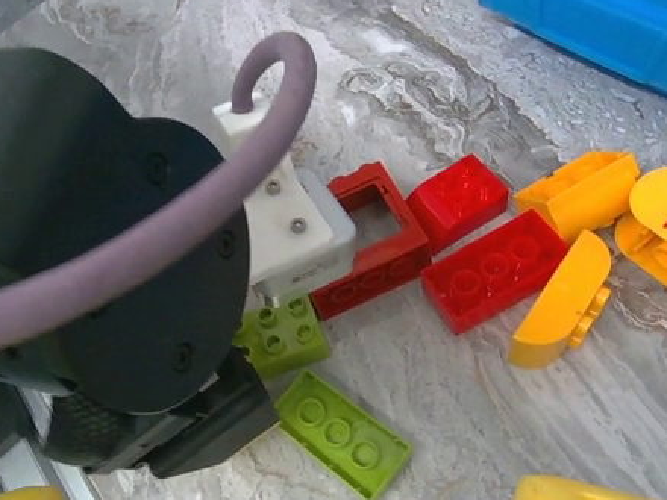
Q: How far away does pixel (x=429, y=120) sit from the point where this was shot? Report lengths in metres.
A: 0.369 metres
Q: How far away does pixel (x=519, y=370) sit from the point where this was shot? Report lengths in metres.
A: 0.283 metres
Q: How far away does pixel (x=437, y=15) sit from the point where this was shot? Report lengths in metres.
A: 0.413 metres
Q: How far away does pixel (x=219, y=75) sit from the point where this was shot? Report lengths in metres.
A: 0.427 metres
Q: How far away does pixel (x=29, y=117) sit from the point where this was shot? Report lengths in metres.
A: 0.086 metres
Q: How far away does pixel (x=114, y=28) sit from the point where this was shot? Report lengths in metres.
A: 0.481 metres
